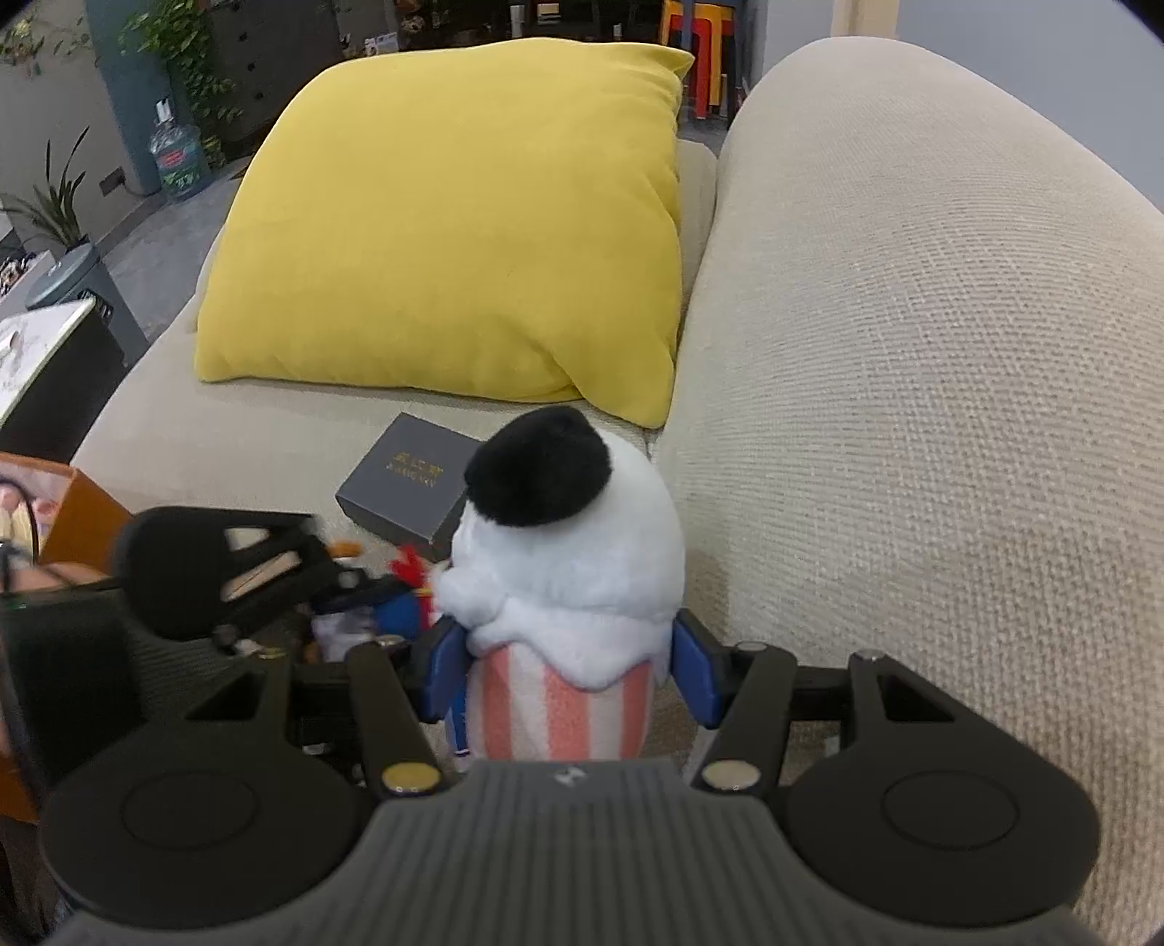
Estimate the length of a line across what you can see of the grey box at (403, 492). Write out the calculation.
Actual size ≈ 8.0 cm
Endpoints: (386, 540), (430, 422)
Apparent size = √((430 − 386)² + (540 − 422)²) = 126 px
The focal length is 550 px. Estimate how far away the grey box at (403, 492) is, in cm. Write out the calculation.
Distance from the camera = focal length × actual size ÷ apparent size = 550 × 8.0 ÷ 126 = 34.9 cm
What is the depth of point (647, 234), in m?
0.36
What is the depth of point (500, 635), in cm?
11.6
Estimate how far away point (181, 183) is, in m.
1.96
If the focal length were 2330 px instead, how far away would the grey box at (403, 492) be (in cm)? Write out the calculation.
Distance from the camera = focal length × actual size ÷ apparent size = 2330 × 8.0 ÷ 126 = 147.9 cm
